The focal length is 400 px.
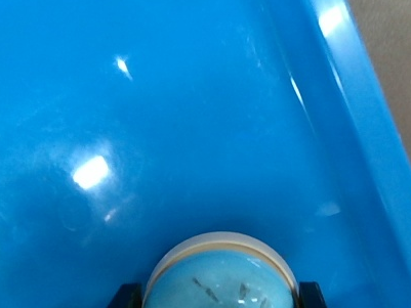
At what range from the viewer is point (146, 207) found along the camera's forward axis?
0.183 m

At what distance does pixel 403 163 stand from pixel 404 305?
60 millimetres

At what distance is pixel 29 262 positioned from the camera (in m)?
0.194

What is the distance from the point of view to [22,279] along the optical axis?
195mm

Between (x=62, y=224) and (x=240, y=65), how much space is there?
0.358 feet

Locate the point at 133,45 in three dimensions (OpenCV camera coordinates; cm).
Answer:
(-3.1, -4.7, 17.6)

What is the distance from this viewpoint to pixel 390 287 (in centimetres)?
15.7

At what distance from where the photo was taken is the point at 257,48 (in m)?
0.169

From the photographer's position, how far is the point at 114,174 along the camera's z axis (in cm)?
18.3

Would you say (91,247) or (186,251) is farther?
(91,247)

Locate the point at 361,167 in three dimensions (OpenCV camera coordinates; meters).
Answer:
(0.059, 0.005, 0.145)

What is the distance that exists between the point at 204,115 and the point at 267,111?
0.090 ft

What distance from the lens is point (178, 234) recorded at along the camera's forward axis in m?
0.183

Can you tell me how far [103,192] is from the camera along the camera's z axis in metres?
0.185

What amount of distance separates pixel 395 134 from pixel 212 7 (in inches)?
3.63

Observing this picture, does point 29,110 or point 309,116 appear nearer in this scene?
point 309,116

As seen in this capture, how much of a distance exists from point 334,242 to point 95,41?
138 mm

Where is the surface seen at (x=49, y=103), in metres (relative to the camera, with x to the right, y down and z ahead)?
(-0.069, -0.023, 0.184)

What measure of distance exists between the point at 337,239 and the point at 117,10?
0.139 meters

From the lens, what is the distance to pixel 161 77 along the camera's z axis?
17.6 centimetres

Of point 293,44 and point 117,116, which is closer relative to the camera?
point 293,44
